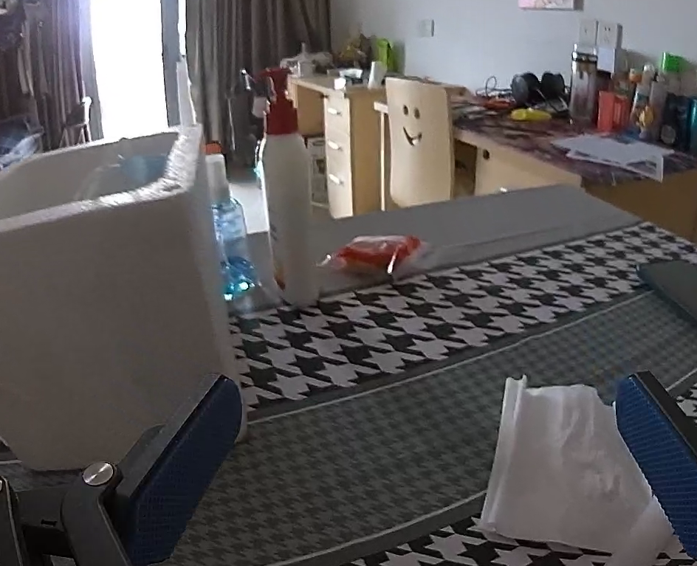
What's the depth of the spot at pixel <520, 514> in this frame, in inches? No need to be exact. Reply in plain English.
In this image, the depth of the spot at pixel <520, 514> is roughly 8 in.
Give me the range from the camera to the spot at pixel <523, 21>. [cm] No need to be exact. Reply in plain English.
In this image, the depth of the spot at pixel <523, 21> is roughly 144 cm.
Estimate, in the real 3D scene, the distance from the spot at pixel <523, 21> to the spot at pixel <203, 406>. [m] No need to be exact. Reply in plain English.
The real-world distance between the spot at pixel <523, 21> and the spot at pixel <203, 406> is approximately 1.82 m.
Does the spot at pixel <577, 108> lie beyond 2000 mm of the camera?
no
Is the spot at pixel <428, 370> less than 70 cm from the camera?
yes
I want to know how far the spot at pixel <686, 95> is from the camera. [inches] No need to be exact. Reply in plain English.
In camera coordinates, the spot at pixel <686, 95> has a depth of 35 in.
